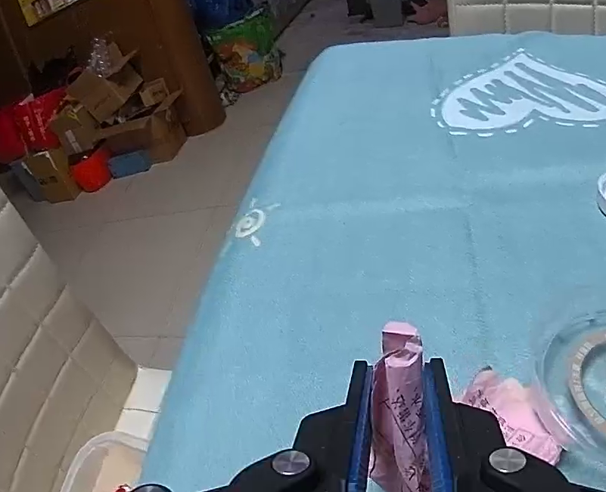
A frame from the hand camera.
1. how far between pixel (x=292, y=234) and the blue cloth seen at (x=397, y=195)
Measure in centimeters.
~6.7 cm
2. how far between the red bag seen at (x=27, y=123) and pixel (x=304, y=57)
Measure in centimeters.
~163.8 cm
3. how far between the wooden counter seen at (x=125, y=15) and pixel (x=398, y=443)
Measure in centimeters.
~223.5 cm
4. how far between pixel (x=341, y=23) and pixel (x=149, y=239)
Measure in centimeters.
~222.5 cm
